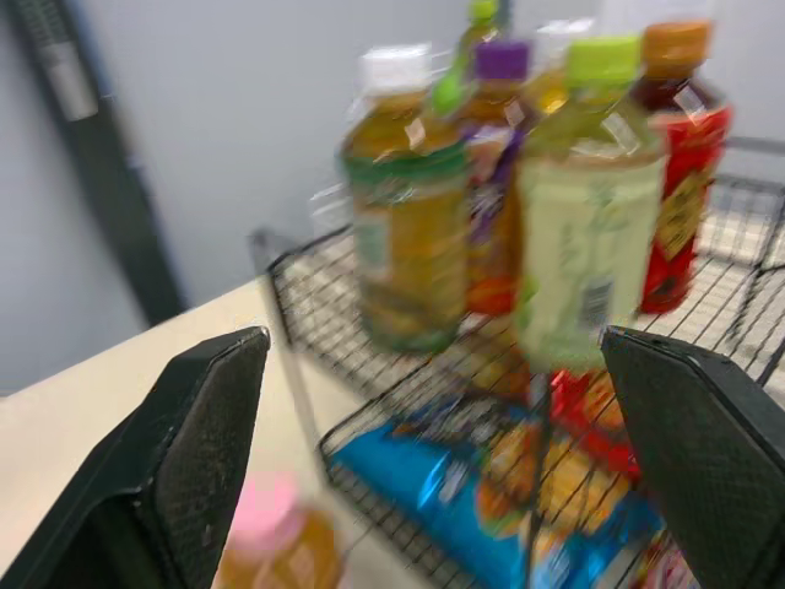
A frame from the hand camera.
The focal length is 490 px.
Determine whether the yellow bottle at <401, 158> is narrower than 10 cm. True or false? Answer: True.
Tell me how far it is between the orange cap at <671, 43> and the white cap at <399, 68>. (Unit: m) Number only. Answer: 0.135
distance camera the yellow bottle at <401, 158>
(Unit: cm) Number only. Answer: 21.6
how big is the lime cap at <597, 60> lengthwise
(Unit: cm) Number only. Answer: 2.8
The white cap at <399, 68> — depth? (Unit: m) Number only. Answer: 0.209
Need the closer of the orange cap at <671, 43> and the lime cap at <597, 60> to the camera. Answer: lime cap
